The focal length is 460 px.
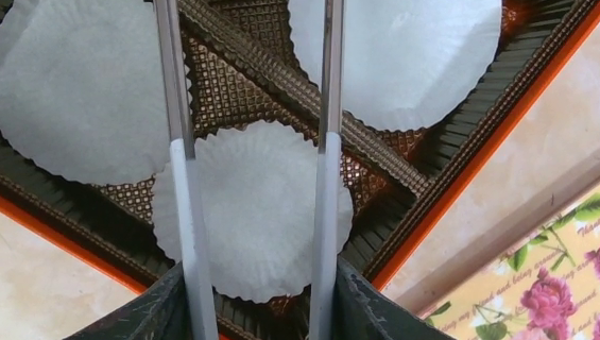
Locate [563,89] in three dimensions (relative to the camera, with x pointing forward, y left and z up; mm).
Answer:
(255, -141, 42)

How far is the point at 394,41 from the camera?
0.755 feet

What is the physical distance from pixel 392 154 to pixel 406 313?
0.371ft

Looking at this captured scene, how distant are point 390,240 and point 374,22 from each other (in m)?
0.104

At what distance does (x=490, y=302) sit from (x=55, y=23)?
0.270 m

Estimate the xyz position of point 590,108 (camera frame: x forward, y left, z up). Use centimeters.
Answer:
(25.9, -15.8, 3.3)

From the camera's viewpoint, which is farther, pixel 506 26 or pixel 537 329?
pixel 537 329

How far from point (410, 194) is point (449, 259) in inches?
3.02

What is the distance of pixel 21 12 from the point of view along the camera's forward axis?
0.627 feet

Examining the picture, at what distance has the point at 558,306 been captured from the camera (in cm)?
27.2

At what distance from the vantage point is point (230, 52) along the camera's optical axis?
0.620ft

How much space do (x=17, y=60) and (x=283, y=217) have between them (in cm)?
14.3

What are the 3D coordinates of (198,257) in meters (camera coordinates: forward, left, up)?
(0.116, 0.026, -0.023)

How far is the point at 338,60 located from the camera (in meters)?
0.140

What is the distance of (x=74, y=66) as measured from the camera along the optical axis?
21.1 centimetres

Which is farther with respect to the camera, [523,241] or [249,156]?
[523,241]

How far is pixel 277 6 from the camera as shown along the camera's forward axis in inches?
8.43

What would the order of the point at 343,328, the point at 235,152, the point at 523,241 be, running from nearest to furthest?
the point at 343,328 < the point at 235,152 < the point at 523,241

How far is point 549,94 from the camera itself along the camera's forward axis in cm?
25.4

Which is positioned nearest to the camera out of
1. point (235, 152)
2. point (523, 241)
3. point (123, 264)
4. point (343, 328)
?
point (343, 328)

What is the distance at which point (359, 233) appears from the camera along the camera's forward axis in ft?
0.757

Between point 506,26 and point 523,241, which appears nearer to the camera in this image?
point 506,26

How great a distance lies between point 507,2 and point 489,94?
2.06 inches
